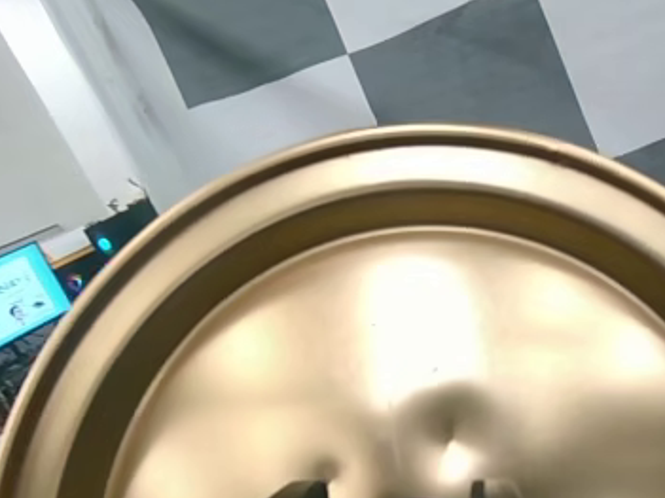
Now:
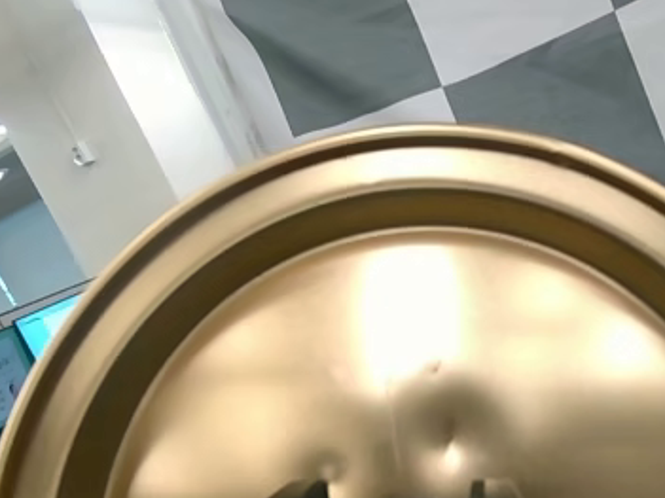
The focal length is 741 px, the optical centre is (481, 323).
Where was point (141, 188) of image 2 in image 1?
[38, 156]
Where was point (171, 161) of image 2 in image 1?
[69, 129]
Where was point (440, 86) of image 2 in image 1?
[346, 53]
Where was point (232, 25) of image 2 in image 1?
out of view
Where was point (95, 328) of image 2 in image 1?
moved
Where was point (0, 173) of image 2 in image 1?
out of view
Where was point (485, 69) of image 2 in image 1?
[394, 35]
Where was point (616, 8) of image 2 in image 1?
out of view
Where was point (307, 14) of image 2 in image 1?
out of view
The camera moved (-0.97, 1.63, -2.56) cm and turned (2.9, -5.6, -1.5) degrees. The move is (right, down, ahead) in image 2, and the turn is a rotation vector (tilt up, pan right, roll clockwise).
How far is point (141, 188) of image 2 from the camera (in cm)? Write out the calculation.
In image 1: (38, 156)
Lens distortion: small
With the camera's turn undone = (38, 156) rotated by (-2.9, 5.6, 1.5) degrees = (139, 192)
Shift in y = 192 - 188 = 4 px, too small to triangulate
Depth ~ 417.7 cm
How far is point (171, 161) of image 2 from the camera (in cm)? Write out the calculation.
In image 1: (69, 129)
Lens distortion: small
With the camera's turn undone = (69, 129) rotated by (-2.9, 5.6, 1.5) degrees = (168, 167)
Shift in y = 167 - 161 = 6 px, too small to triangulate
Depth ~ 412.7 cm
